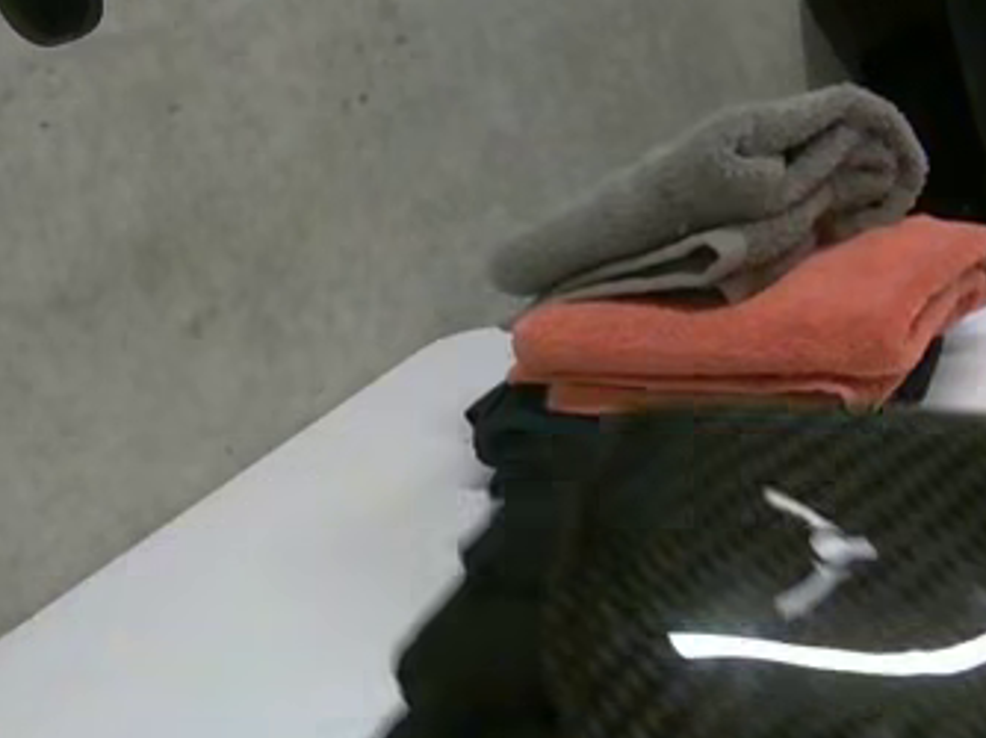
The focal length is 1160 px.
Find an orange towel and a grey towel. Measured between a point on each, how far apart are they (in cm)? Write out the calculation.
Orange towel: at (842, 329), depth ≈ 50.1 cm
Grey towel: at (771, 181), depth ≈ 54.8 cm
Difference across the image ≈ 7.2 cm
Depth difference = 54.8 - 50.1 = 4.7 cm
Straight-line distance = √(difference across the image² + depth difference²) = √(7.2² + 4.7²) = 8.6 cm
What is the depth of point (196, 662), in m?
0.554
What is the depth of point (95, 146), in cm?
73.5
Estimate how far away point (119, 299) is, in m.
0.742
